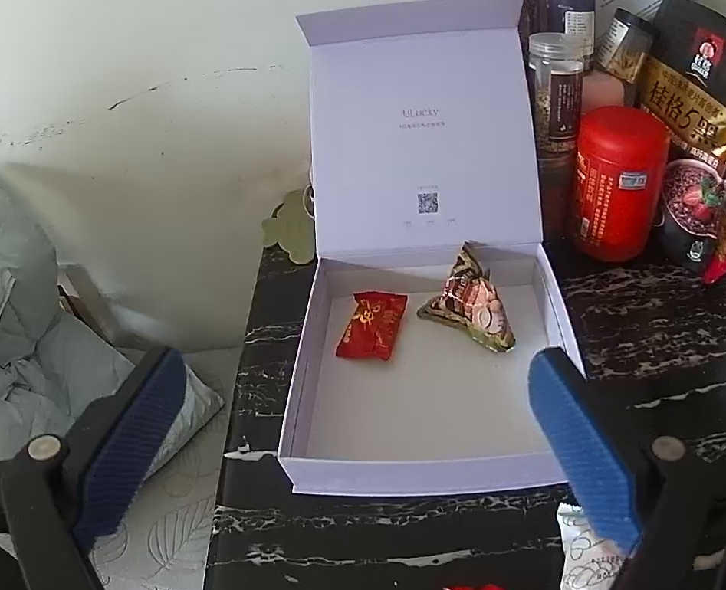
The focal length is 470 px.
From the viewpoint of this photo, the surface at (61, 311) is 78 centimetres away.
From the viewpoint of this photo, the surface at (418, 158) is 44 centimetres away.
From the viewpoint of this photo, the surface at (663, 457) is 7 centimetres away.
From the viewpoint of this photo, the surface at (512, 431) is 36 centimetres away.
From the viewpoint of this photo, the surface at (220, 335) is 89 centimetres away.
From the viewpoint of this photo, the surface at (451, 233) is 45 centimetres away.
